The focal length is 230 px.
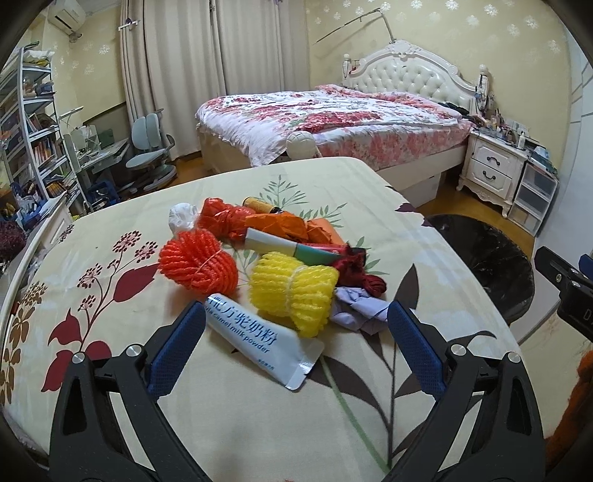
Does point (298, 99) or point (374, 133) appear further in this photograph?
point (298, 99)

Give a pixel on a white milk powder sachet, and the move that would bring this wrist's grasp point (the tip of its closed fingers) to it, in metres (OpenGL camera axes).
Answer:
(259, 341), offset (-0.027, -0.038, -0.020)

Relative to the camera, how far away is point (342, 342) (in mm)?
164

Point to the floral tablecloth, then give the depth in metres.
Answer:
[111,297], 0.201 metres

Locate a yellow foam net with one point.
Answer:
[292, 289]

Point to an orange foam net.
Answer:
(198, 263)

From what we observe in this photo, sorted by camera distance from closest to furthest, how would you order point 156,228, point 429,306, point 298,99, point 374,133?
point 429,306 → point 156,228 → point 374,133 → point 298,99

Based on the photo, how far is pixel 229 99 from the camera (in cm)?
168.9

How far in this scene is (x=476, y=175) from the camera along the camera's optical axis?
4.498ft

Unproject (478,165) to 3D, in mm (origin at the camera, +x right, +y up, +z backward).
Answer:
(1435, 590, -1322)

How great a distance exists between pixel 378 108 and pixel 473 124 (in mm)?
1005

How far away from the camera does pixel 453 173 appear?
1.666 m

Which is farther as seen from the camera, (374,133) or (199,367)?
(374,133)

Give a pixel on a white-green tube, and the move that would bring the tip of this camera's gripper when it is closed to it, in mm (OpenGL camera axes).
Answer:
(285, 245), offset (-10, 30, -70)

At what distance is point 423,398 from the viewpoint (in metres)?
0.119

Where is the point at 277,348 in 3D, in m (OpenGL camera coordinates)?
(-0.015, -0.078, -0.150)

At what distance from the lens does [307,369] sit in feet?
0.476

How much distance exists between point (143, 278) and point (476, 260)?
602 mm

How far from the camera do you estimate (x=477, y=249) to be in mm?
388

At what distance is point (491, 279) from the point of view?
35.5 cm

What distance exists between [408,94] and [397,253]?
2051 millimetres

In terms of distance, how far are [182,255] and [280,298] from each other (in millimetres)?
97

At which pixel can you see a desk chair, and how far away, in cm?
(148, 152), 196.0 cm
